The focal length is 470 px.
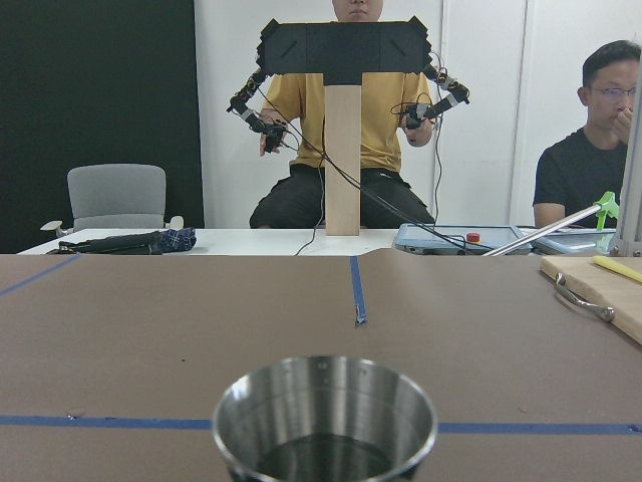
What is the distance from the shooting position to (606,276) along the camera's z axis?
0.511 metres

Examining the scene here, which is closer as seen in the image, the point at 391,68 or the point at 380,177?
the point at 391,68

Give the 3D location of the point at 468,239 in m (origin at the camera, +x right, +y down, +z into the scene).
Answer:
(0.328, -0.009, 1.039)

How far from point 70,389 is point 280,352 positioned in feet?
0.504

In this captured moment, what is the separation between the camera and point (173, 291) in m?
0.531

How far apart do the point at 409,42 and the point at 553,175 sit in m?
0.805

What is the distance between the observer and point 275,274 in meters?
0.594

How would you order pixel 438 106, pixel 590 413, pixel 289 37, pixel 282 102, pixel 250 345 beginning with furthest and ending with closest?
1. pixel 282 102
2. pixel 438 106
3. pixel 289 37
4. pixel 250 345
5. pixel 590 413

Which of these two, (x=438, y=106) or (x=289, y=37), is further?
(x=438, y=106)

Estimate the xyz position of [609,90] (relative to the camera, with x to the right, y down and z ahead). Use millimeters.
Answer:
(934, -496, 1508)

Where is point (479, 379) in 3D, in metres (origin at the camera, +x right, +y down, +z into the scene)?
(0.115, 0.098, 0.339)

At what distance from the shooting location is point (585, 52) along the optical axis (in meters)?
2.369

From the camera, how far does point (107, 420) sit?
0.966 ft

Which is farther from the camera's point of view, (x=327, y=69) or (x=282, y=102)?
(x=282, y=102)

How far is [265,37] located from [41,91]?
5.197 feet

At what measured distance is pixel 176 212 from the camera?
2363 millimetres

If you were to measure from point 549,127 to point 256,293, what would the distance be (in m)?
2.406

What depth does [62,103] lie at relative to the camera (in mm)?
2218

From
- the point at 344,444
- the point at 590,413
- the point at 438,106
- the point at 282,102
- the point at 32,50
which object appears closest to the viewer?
the point at 344,444

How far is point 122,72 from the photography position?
2210 mm

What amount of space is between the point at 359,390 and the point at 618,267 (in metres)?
0.517

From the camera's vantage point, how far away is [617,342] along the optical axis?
1.288ft

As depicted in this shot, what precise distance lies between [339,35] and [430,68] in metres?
0.253
